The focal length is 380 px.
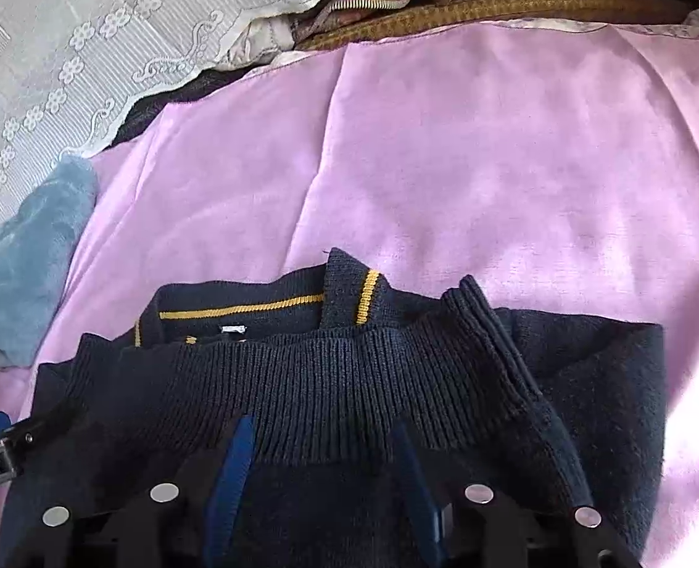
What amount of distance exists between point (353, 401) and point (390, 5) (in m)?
0.476

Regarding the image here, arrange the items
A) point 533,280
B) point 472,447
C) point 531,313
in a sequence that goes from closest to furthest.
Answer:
1. point 472,447
2. point 531,313
3. point 533,280

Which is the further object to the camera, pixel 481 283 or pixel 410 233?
pixel 410 233

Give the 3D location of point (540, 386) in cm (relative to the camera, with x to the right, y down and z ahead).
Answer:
(6.5, 3.3, 11.2)

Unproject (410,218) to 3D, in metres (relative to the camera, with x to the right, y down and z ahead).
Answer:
(0.034, -0.037, 0.207)

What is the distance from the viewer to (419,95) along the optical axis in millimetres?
252

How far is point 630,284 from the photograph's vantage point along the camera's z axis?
0.139 metres

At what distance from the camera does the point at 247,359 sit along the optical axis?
0.155 m

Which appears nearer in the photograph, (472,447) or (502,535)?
(502,535)

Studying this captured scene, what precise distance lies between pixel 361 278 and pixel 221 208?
160 mm

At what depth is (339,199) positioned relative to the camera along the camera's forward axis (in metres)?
0.236

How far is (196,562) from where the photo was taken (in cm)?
5.5

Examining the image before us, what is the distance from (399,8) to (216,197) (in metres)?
0.359

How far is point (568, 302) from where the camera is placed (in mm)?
147

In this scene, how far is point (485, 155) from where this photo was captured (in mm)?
208

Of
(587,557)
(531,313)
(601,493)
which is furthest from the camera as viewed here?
(531,313)

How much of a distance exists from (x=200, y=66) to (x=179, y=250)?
353 millimetres

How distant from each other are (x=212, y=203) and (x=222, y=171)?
1.55 inches

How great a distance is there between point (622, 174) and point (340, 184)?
0.176m

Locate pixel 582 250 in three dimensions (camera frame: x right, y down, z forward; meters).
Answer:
(0.111, -0.019, 0.157)

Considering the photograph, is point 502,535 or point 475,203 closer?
point 502,535

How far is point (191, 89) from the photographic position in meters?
0.481

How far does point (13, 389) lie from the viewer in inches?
10.21
